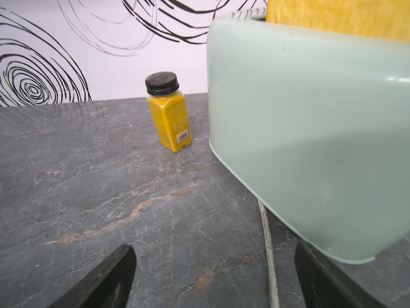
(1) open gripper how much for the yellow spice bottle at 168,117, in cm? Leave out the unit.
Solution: 5.3
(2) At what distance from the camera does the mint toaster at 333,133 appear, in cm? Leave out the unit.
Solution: 10.4
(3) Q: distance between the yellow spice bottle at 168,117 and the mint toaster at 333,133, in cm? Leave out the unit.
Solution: 19.7
